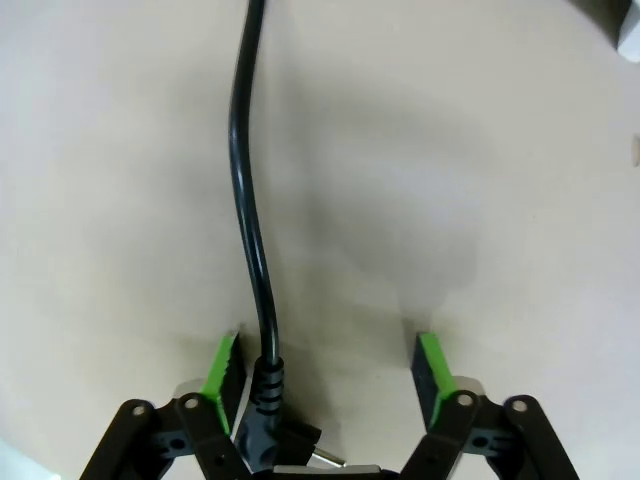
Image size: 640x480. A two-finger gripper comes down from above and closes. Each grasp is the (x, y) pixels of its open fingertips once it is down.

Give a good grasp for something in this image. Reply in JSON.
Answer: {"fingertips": [[216, 233], [290, 225]]}

